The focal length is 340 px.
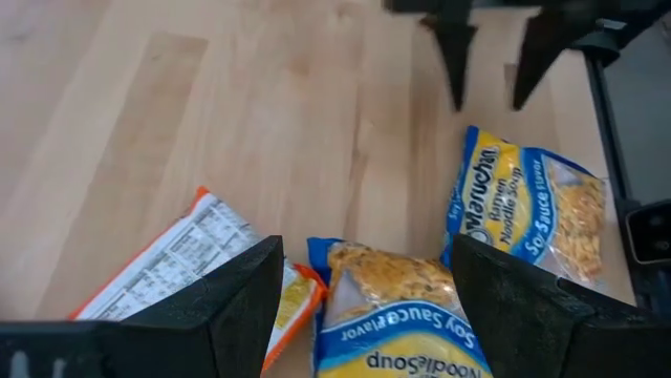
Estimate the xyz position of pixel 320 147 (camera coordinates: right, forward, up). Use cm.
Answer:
(-1.4, 27.4, 3.6)

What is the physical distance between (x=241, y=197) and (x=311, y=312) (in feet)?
0.33

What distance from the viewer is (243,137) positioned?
0.885 ft

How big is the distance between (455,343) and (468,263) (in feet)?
0.39

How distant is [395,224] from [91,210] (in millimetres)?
217

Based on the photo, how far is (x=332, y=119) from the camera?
0.28 metres

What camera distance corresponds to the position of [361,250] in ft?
0.70

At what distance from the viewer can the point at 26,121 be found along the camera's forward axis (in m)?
0.25

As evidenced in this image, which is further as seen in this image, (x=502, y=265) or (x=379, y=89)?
(x=379, y=89)

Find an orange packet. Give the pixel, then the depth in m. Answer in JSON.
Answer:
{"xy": [199, 261], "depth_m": 0.201}

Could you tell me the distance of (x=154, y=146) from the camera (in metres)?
0.26

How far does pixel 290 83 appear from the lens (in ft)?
0.96

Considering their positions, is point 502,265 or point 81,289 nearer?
point 502,265

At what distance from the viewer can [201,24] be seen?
0.30m

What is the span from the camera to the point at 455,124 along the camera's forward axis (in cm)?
29.8

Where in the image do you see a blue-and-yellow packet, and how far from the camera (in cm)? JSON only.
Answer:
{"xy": [398, 314], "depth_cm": 18.8}

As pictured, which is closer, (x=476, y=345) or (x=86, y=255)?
(x=476, y=345)

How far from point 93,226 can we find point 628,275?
1.320 ft

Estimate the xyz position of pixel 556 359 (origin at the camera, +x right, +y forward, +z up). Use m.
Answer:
(0.040, 0.062, -0.031)
